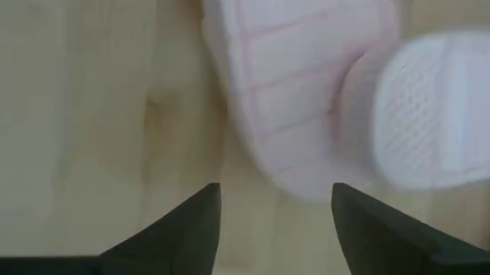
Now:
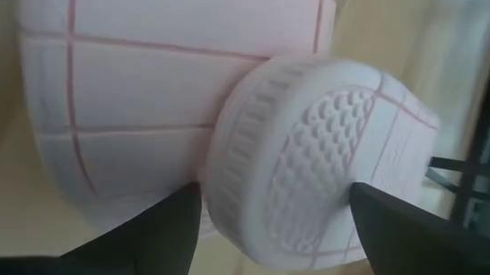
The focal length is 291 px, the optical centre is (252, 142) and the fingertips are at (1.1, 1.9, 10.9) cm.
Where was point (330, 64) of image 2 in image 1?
[401, 48]
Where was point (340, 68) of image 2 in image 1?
[409, 47]
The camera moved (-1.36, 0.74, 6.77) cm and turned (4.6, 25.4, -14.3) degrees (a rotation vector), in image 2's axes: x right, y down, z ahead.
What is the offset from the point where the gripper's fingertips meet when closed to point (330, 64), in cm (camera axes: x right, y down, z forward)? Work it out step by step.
Match in image 1: (401, 48)
Lens distortion: small
With the camera's turn undone = (401, 48) rotated by (-4.6, -25.4, 14.3) degrees = (273, 102)
Disparity in x = 273 - 330 = -57 px
Pixels from centre = 273 - 252 = 21 px
Depth = (focal length * move right - pixels from centre * move ahead) / disparity = (291 * (-1.36) - 21 * 6.77) / (-57) = (-395.76 - 142.17) / (-57) = -537.93 / (-57) = 9.4 cm
Right of the camera = (x - centre x) * depth / focal length = (330 - 252) * 9.4 / 291 = 2.5 cm
Down from the camera = (y - centre y) * depth / focal length = (64 - 142) * 9.4 / 291 = -2.5 cm
From the fingertips = (right, down, depth) - fingertips = (2.5, -2.5, 9.4) - (1.1, 1.9, 10.9) = (1.4, -4.4, -1.5) cm
If I closed now, would that point be between the fingertips? no
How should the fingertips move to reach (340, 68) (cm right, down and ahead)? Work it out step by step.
Match in image 1: (409, 47)
Lens distortion: small
With the camera's turn undone = (409, 47) rotated by (-4.6, -25.4, 14.3) degrees = (279, 103)
Disparity in x = 279 - 340 = -61 px
Pixels from centre = 279 - 252 = 27 px
Depth = (focal length * move right - pixels from centre * move ahead) / disparity = (291 * (-1.36) - 27 * 6.77) / (-61) = (-395.76 - 182.79) / (-61) = -578.55 / (-61) = 9.5 cm
Right of the camera = (x - centre x) * depth / focal length = (340 - 252) * 9.5 / 291 = 2.9 cm
Down from the camera = (y - centre y) * depth / focal length = (68 - 142) * 9.5 / 291 = -2.4 cm
From the fingertips = (right, down, depth) - fingertips = (2.9, -2.4, 9.5) - (1.1, 1.9, 10.9) = (1.8, -4.3, -1.4) cm
If I closed now, would that point be between the fingertips? no
